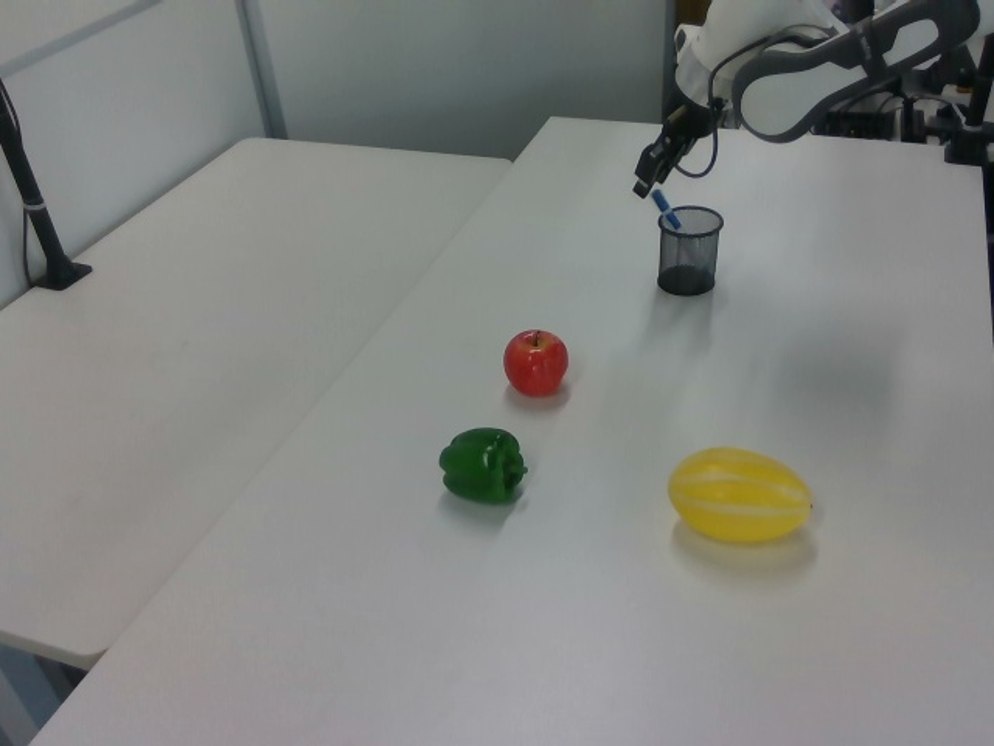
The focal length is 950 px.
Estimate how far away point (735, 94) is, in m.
1.049
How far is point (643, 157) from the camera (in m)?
1.230
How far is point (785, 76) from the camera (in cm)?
99.8
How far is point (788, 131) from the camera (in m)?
1.030
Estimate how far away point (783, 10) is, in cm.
105.0
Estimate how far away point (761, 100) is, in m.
1.017
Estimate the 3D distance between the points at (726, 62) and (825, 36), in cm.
11.4
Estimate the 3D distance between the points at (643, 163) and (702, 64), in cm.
15.5
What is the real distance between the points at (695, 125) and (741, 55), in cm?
11.6
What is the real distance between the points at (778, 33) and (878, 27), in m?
0.163
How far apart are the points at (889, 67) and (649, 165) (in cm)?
35.0
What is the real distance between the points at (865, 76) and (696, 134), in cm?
27.1
